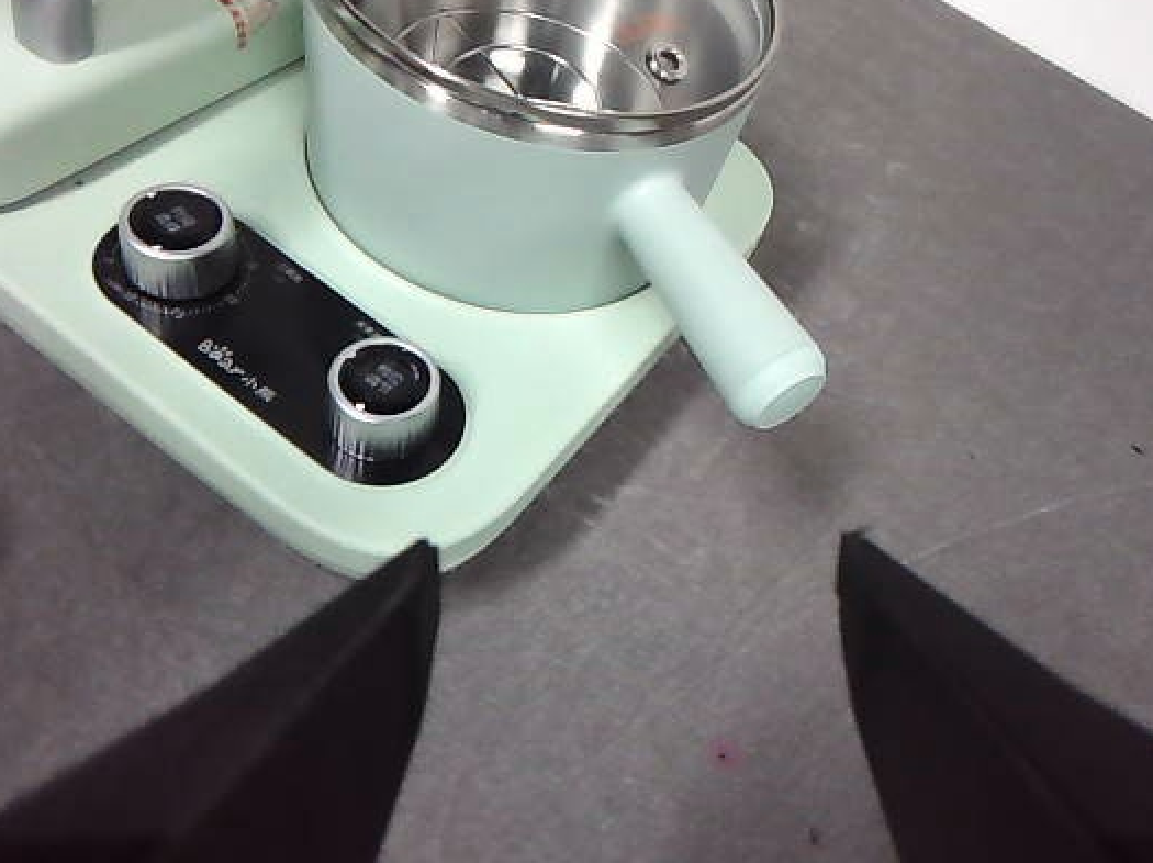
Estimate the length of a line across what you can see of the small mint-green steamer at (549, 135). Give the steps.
True span ≈ 15.3 cm
Endpoints: (311, 168), (749, 108)
Apparent span = √((749 - 311)² + (168 - 108)²) = 442 px
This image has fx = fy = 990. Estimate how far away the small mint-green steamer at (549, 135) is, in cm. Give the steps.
Distance = focal length × true span / apparent span = 990 × 15.3 / 442 = 34.3 cm
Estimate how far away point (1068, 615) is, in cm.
39.7
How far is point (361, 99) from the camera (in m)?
0.303
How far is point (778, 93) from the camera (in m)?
0.569
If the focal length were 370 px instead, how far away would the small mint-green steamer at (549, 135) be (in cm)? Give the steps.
Distance = focal length × true span / apparent span = 370 × 15.3 / 442 = 12.8 cm
